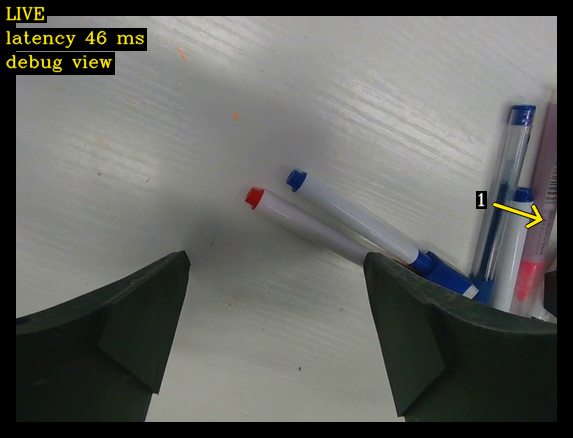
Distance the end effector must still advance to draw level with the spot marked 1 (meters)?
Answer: About 0.016 meters
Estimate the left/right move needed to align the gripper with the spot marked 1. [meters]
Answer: Right 0.124 meters
